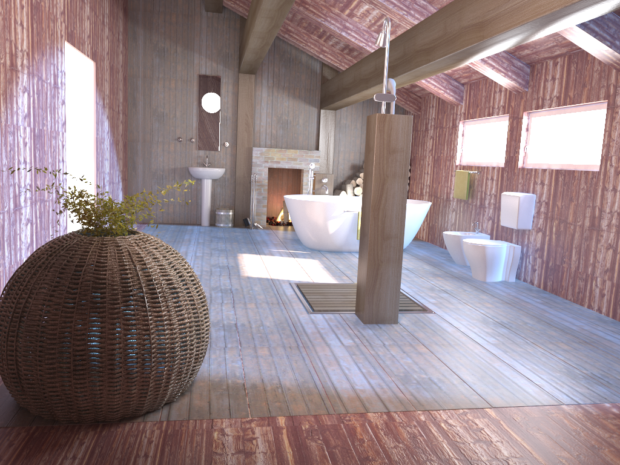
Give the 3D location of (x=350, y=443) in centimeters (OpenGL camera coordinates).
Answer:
(17, -87, -221)

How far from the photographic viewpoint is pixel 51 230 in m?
4.76

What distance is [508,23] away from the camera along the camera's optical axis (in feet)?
10.7

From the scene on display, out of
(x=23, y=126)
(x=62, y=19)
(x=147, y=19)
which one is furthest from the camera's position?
(x=147, y=19)

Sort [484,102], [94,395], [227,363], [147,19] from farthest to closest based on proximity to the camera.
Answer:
1. [147,19]
2. [484,102]
3. [227,363]
4. [94,395]

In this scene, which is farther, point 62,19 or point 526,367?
point 62,19

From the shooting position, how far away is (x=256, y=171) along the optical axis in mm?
8760

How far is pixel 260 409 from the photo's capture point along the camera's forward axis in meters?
2.46

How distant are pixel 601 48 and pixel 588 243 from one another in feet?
5.21

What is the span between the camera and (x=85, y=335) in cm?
214

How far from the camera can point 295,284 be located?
4.93 metres

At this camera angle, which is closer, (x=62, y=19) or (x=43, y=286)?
(x=43, y=286)

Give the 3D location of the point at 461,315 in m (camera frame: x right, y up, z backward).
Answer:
(1.18, -0.65, -4.19)

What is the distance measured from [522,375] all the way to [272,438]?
1573 millimetres

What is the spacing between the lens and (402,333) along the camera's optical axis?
3.67 meters

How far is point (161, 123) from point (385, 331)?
6.18 m

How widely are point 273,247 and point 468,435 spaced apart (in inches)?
190

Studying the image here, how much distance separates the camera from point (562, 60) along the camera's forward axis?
5.01 meters

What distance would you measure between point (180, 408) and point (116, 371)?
0.40 metres

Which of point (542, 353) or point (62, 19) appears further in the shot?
point (62, 19)

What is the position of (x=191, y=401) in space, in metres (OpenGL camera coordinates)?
(-0.56, -0.79, -2.51)

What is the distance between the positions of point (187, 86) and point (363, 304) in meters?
6.00

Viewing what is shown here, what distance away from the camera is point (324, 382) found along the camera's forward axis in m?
2.79
